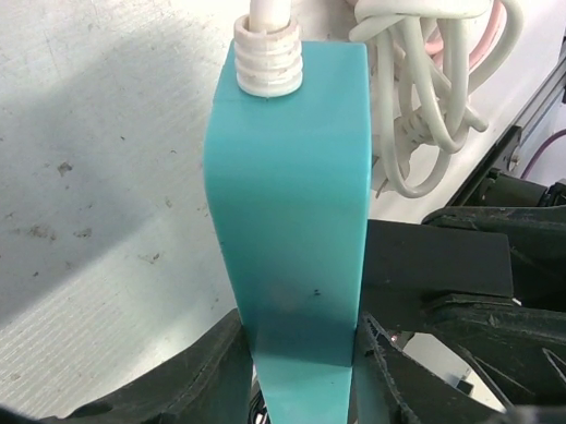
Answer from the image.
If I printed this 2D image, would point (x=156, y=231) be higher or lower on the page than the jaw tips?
higher

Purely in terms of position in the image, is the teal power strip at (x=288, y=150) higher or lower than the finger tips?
higher

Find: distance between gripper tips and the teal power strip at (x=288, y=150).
8 cm

